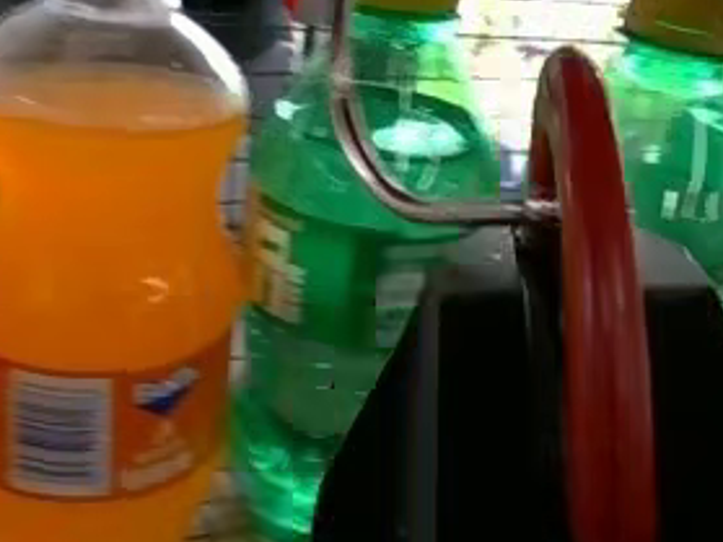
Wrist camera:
Tell me which of the point at [107, 512] and the point at [615, 216] sits nearer to the lens.
Answer:
The point at [615, 216].
I need to know if the point at [255, 364] is closer than 37 centimeters to the camera.
Answer:
Yes.
Which one is closer to the lens, the point at [3, 169] or the point at [662, 73], in this image?
Answer:
The point at [3, 169].
Depth reading at the point at [374, 271]?
Answer:
About 22.8 centimeters.
